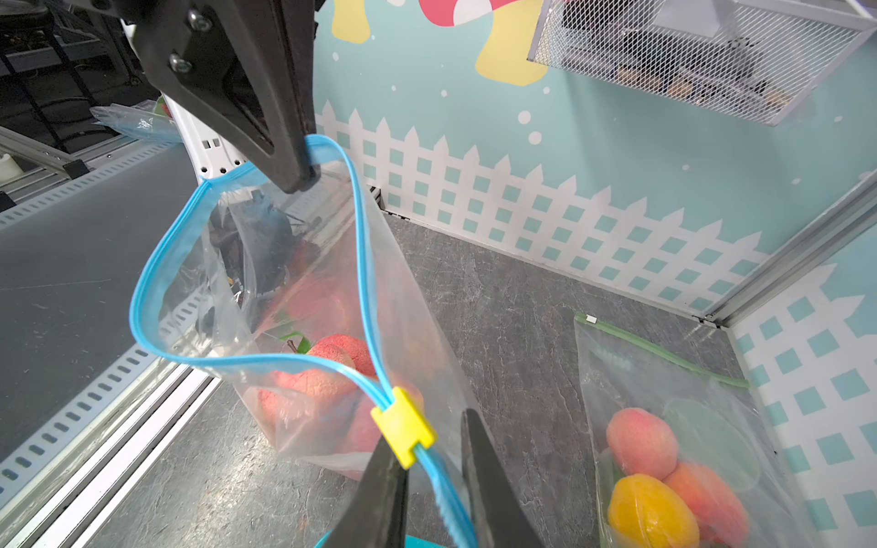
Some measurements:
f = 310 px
To aim at the yellow slider @ [404, 427], must I shift up or down in what my camera sees?
[A] down [B] up
Answer:
B
